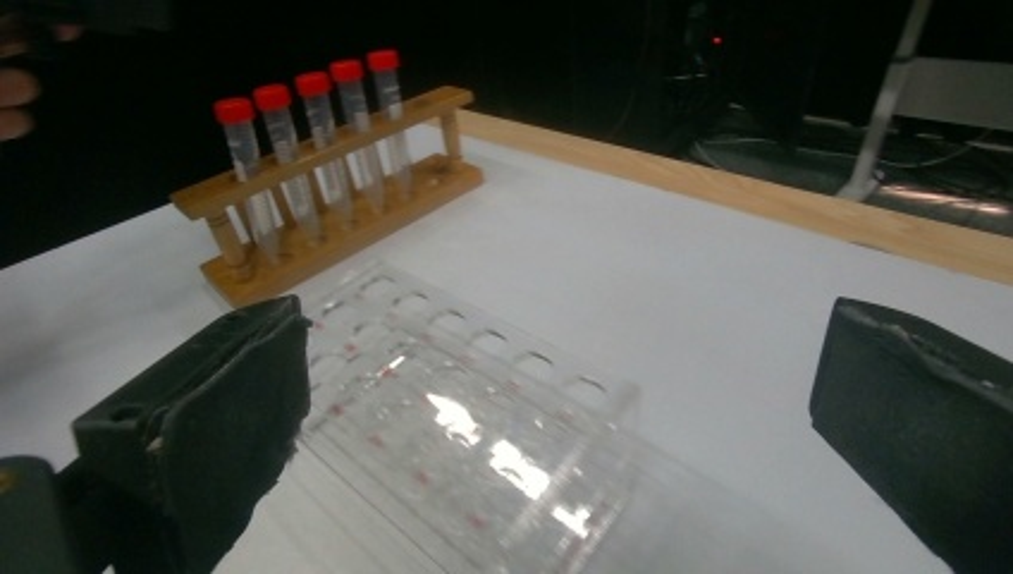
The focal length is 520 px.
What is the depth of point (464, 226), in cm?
43.1
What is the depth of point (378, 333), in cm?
23.1
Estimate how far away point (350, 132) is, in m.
0.389
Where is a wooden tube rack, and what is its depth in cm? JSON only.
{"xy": [244, 276], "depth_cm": 37.1}
